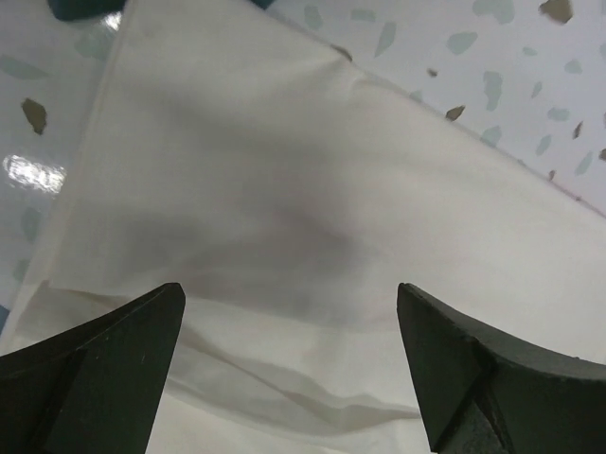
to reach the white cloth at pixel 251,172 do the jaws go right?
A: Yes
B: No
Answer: B: No
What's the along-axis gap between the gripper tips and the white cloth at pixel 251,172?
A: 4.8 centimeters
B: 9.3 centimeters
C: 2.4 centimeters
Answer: A: 4.8 centimeters
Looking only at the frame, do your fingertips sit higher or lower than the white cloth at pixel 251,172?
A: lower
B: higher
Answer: A: lower
